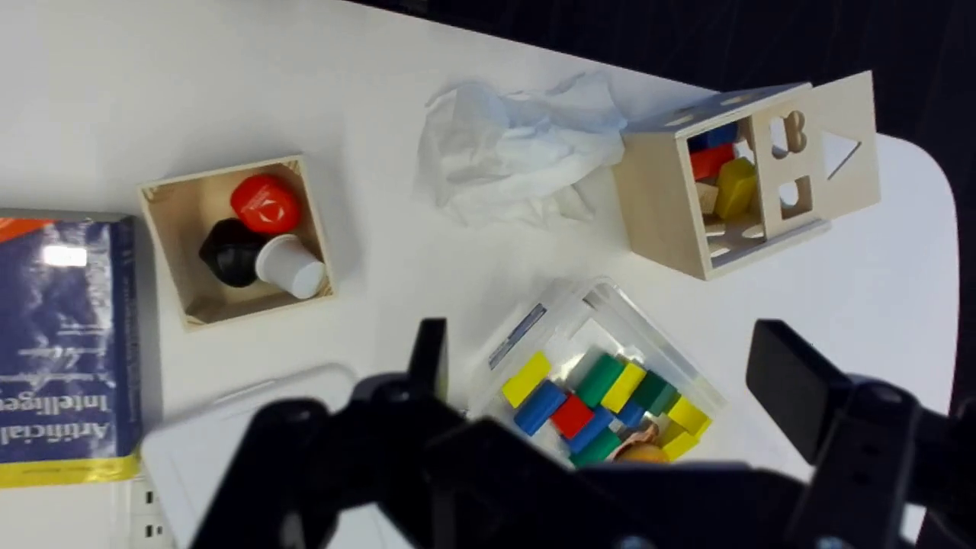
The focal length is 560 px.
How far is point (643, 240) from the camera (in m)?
0.596
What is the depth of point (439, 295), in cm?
59.4
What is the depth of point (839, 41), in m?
1.517
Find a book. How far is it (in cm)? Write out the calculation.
Position in the image: (61, 304)
Edge pixels: (71, 218), (71, 483)
Size in the image = 483 - 218 = 265 px
Actual size ≈ 23.1 cm
Depth = focal length × actual size / size in the image = 560 × 23.1 / 265 = 48.8 cm
